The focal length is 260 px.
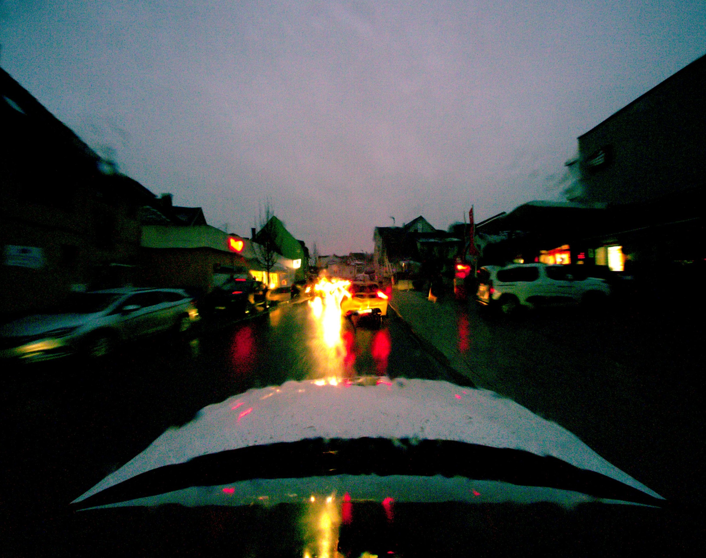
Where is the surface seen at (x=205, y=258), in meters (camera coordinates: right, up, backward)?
(-9.51, 1.15, -16.53)

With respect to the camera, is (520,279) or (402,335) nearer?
(402,335)

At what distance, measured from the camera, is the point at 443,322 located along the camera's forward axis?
8.33 metres

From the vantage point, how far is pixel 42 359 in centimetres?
481

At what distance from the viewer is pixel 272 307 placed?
52.0 ft

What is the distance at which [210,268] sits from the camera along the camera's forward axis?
664 inches

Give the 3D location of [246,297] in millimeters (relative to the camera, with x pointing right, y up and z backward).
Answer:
(-5121, -932, -12144)

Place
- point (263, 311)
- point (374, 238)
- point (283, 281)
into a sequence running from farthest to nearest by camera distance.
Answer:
point (374, 238), point (283, 281), point (263, 311)

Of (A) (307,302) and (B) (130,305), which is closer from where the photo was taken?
(B) (130,305)

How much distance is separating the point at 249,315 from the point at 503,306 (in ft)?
34.8

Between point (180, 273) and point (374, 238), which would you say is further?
point (374, 238)

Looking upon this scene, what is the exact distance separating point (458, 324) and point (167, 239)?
17.0 metres

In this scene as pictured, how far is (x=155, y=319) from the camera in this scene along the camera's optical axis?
23.1 ft

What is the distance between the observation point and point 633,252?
12.2 m

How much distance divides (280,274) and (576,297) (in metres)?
28.6

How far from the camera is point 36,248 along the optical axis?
32.5ft

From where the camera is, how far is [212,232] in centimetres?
1686

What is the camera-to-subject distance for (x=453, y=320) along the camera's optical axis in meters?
8.63

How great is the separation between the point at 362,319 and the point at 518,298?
18.5 ft

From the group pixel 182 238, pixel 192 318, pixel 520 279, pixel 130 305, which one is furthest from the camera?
pixel 182 238

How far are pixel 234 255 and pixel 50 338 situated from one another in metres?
15.9

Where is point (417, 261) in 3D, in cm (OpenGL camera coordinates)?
(935, 244, -4171)

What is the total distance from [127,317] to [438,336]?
7.45 meters
